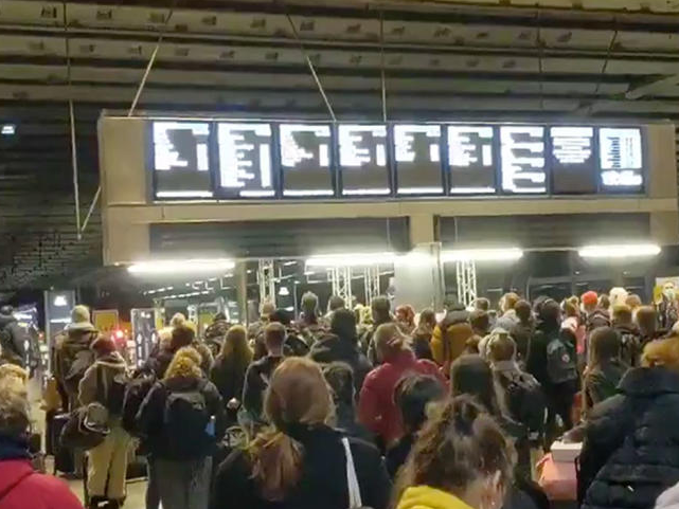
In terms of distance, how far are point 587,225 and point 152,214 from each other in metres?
3.00

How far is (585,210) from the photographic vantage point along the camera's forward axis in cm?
754

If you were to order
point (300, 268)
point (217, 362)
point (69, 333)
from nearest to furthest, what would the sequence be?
point (217, 362)
point (69, 333)
point (300, 268)

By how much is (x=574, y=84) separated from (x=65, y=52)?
5.40m

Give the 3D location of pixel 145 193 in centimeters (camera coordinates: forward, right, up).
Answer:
(663, -114, 36)

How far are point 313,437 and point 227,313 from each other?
16855mm

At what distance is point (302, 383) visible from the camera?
11.7ft

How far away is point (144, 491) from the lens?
33.7 feet

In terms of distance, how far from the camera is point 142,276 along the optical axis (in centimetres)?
2771

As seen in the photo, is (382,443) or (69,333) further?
(69,333)

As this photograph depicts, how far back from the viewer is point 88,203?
17.0 metres

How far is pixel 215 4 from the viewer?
27.8ft

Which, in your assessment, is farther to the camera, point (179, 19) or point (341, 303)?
point (341, 303)

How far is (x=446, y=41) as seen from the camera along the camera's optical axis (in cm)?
981

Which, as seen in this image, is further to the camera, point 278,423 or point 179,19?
point 179,19

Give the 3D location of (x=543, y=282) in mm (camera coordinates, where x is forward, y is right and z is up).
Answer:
(25026, 4604, -620)

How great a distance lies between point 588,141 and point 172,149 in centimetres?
282

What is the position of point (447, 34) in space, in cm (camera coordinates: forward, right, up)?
(967, 94, 191)

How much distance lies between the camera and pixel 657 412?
3.83 meters

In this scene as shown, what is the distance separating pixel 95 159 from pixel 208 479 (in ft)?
24.1

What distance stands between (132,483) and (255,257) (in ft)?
14.6

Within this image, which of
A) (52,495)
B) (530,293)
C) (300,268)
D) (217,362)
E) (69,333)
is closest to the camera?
(52,495)

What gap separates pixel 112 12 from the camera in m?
8.30
